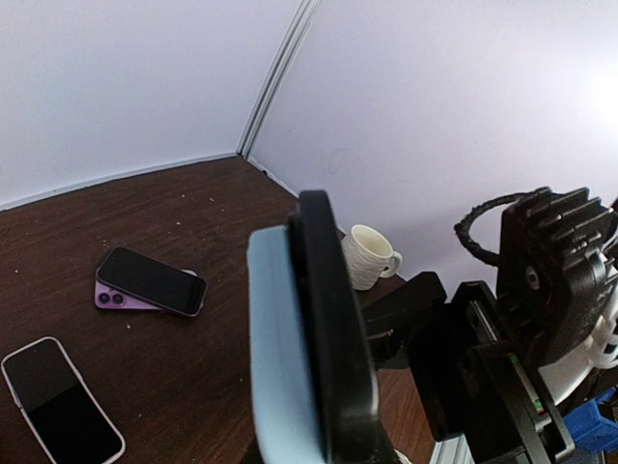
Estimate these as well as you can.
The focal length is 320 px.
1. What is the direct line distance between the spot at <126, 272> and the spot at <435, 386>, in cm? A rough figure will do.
about 39 centimeters
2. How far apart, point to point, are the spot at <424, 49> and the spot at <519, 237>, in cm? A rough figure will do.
about 67 centimeters
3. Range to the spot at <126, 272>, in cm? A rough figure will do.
about 38 centimeters
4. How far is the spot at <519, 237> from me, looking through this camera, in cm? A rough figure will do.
about 9 centimeters
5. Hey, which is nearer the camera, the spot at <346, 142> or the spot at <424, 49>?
the spot at <424, 49>
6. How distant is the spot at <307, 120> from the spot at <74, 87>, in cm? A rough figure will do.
about 54 centimeters
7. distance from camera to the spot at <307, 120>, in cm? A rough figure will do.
about 78 centimeters
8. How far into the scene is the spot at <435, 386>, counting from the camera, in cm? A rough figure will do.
about 16 centimeters
